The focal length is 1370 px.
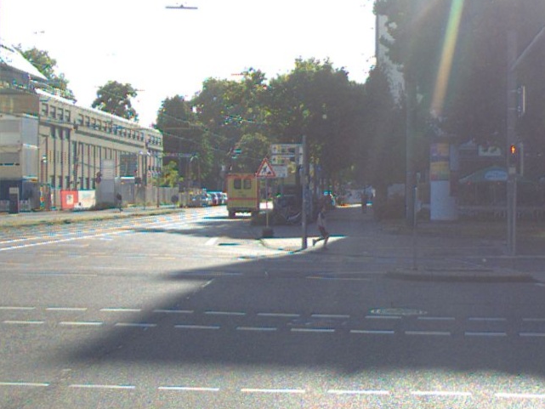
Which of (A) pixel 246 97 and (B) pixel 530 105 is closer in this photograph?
(B) pixel 530 105

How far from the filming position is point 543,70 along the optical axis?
4416cm

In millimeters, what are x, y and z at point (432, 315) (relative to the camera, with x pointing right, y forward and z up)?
(2124, 18174, -1417)

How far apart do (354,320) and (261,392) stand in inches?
245

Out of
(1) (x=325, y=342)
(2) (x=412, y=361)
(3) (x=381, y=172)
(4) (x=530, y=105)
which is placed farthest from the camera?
(3) (x=381, y=172)

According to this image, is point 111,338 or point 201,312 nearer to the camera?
point 111,338

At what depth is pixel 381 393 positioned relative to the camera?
11.3m

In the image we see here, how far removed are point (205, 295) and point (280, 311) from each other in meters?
2.79

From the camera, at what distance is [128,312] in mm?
18223

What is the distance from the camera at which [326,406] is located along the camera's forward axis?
413 inches

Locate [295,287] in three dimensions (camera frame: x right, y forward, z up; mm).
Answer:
(387, 22799, -1307)

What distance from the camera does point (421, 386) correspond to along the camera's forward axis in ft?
38.2

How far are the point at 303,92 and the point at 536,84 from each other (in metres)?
33.6

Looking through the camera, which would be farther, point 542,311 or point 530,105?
point 530,105

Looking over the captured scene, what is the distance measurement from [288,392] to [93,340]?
13.4ft

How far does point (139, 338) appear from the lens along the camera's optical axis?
15.2 metres

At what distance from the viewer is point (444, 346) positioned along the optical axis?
14.7 meters

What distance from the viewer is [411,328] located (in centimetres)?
1652

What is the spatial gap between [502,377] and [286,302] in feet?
25.3

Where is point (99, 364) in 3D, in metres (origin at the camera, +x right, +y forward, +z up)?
(-1.59, 12.93, -1.41)

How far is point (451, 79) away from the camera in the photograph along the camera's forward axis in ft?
164

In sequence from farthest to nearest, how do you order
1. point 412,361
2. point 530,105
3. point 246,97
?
point 246,97, point 530,105, point 412,361

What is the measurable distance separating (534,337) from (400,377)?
3.87 meters
